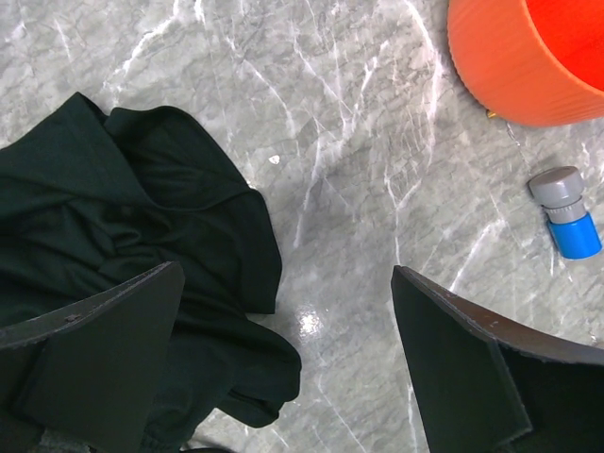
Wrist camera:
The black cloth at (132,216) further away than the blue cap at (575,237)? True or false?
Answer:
False
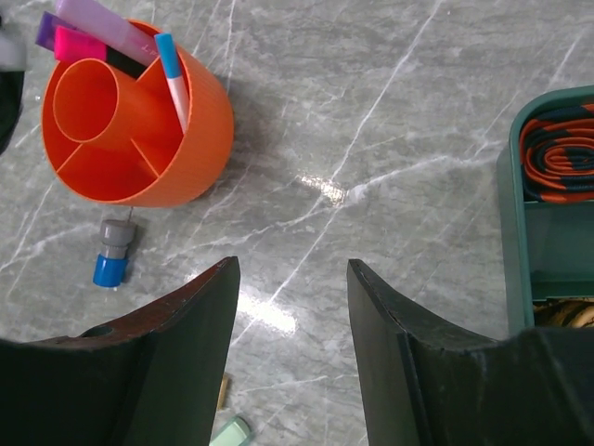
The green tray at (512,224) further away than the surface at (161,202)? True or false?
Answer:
False
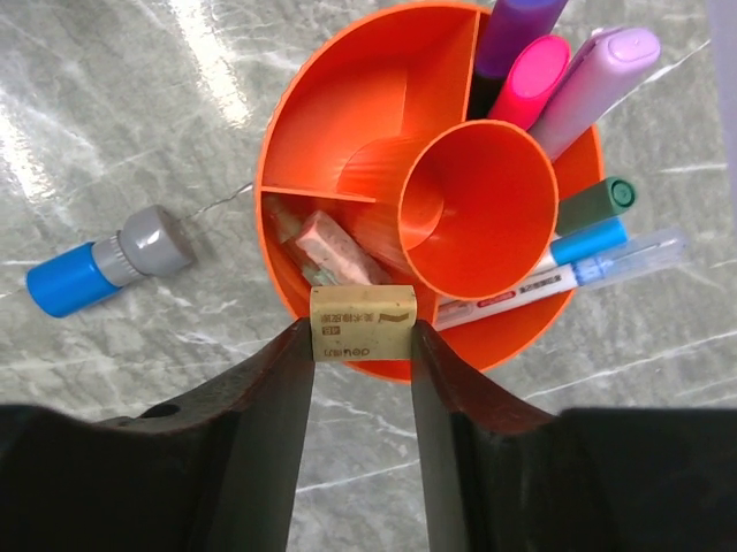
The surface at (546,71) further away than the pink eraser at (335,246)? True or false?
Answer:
False
